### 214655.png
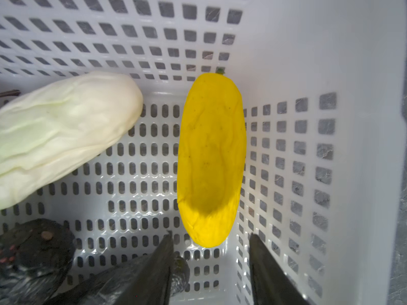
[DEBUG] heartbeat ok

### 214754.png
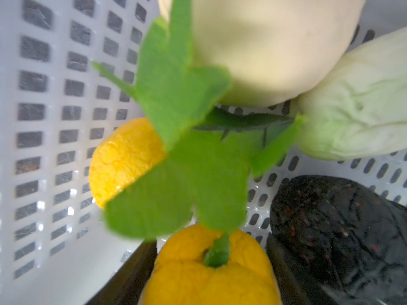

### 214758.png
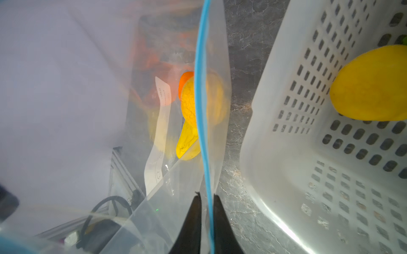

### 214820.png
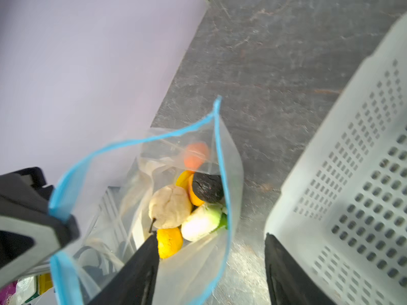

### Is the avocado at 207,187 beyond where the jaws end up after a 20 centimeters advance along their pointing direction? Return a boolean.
False

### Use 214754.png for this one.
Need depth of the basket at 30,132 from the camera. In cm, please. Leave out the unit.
6.8

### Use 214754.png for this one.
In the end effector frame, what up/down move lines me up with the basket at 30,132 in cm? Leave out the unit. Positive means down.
-6.2

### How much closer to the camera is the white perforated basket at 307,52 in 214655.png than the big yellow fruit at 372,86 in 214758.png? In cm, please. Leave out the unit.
2.8

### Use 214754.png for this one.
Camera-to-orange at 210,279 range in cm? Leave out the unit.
6.2

